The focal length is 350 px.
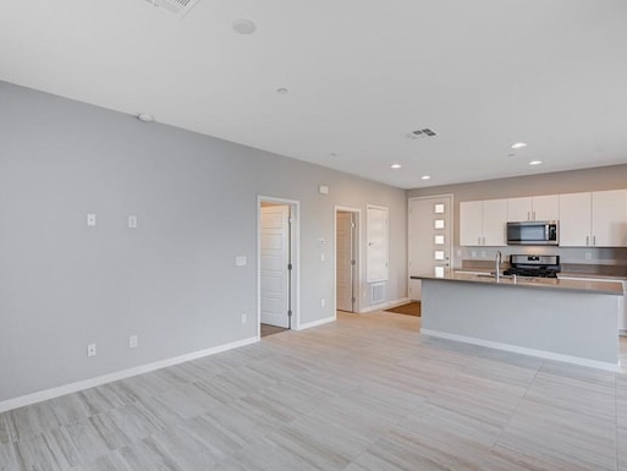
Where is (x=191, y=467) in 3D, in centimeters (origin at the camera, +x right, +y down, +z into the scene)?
(-79, 150, 213)

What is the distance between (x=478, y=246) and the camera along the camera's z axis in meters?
7.60

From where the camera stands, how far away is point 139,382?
339 centimetres

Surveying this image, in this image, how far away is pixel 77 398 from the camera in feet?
9.80

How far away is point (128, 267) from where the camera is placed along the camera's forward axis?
354 centimetres

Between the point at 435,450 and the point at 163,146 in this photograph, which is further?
the point at 163,146

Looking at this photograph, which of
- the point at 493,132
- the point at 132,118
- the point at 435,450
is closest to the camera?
the point at 435,450

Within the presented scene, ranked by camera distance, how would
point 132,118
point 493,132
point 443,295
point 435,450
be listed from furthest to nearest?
point 443,295
point 493,132
point 132,118
point 435,450

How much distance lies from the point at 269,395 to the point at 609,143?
5.45 m

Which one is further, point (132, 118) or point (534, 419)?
point (132, 118)

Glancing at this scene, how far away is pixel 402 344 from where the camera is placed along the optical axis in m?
4.99

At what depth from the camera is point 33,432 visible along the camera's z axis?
2.41 meters

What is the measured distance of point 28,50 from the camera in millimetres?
2337

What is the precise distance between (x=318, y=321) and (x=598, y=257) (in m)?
5.01

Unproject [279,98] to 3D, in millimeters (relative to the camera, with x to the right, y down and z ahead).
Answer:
(-337, -1291, 3293)

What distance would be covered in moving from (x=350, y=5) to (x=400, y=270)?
23.1ft

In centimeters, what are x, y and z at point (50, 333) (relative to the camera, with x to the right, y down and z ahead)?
(-243, 90, 297)

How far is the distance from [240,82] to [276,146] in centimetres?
195

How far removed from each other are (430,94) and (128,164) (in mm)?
3094

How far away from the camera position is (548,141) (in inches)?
192

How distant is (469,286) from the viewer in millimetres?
5114

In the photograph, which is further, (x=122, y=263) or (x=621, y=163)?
(x=621, y=163)

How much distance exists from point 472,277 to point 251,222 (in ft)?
11.4
